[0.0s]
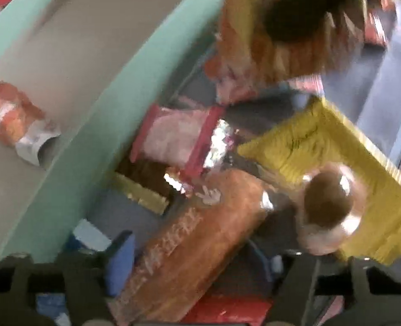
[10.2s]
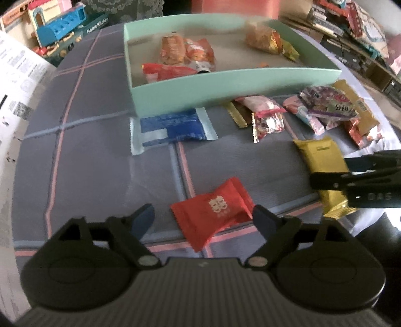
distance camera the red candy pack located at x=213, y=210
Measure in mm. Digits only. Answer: 161
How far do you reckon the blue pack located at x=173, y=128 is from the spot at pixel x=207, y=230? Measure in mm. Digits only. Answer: 116
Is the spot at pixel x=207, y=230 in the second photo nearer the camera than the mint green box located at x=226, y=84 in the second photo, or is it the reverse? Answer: spot at pixel x=207, y=230 in the second photo
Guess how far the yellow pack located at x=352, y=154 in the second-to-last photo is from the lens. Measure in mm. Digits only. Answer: 163
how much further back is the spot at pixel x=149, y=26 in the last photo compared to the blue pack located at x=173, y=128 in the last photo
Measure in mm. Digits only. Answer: 92
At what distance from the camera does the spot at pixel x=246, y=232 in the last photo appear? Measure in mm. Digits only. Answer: 165
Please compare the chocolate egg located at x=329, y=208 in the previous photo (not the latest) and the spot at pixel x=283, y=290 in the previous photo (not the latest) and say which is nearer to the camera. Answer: spot at pixel x=283, y=290 in the previous photo (not the latest)
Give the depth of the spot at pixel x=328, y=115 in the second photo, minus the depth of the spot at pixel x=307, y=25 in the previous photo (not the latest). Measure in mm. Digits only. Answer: 111
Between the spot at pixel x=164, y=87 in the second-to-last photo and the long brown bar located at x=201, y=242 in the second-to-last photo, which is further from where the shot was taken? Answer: spot at pixel x=164, y=87 in the second-to-last photo
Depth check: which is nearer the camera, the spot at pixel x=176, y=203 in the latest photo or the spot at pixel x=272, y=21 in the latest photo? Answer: spot at pixel x=176, y=203 in the latest photo
